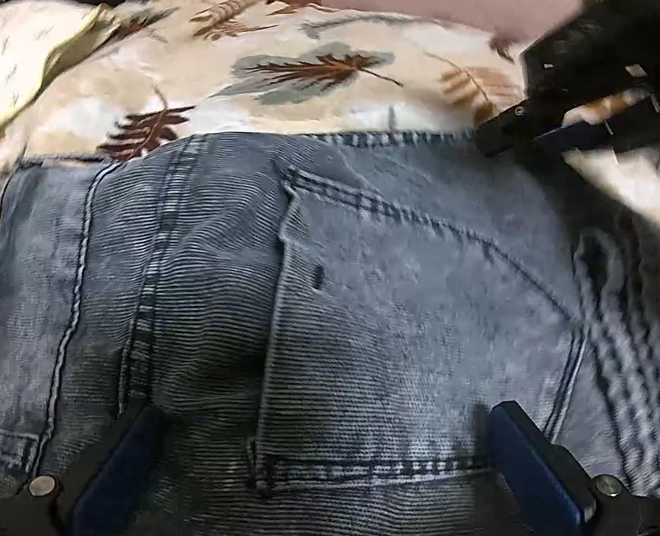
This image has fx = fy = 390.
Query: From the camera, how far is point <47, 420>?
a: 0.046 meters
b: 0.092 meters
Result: b: 0.092 meters
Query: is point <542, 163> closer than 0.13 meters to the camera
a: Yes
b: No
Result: b: No
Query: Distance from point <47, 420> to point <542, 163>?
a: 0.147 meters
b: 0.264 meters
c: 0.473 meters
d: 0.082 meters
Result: b: 0.264 meters
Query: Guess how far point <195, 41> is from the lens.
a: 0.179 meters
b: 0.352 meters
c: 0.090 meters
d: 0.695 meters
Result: b: 0.352 meters
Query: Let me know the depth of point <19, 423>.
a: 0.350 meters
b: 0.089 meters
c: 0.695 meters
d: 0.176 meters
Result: b: 0.089 meters
